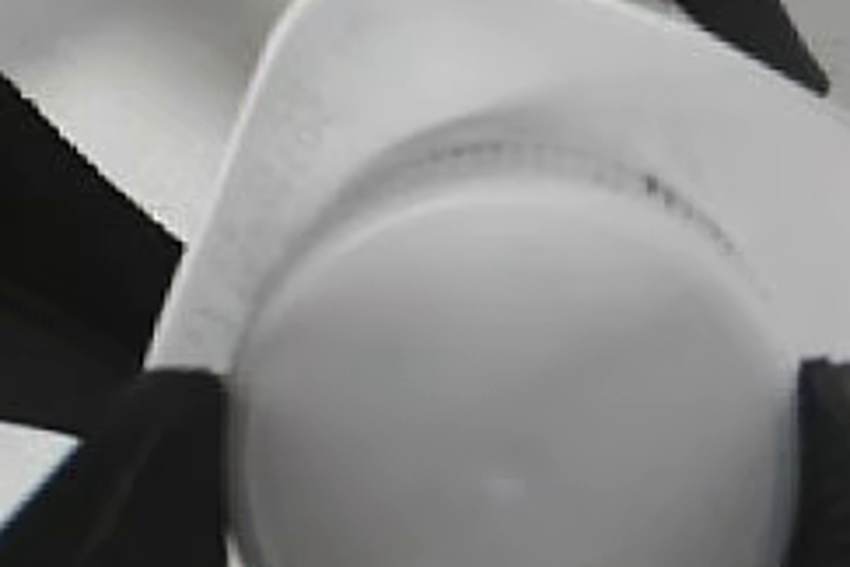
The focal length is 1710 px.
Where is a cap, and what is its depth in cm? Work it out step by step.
Position in the image: (505, 477)
Opposite edges: (232, 430), (792, 430)
Size in pixels = 792 - 232 = 560 px
Real size ≈ 3.8 cm
Depth = focal length × real size / size in pixels = 1710 × 3.8 / 560 = 11.6 cm
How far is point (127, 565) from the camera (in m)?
0.092
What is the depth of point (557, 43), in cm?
13.8
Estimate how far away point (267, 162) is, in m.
0.139
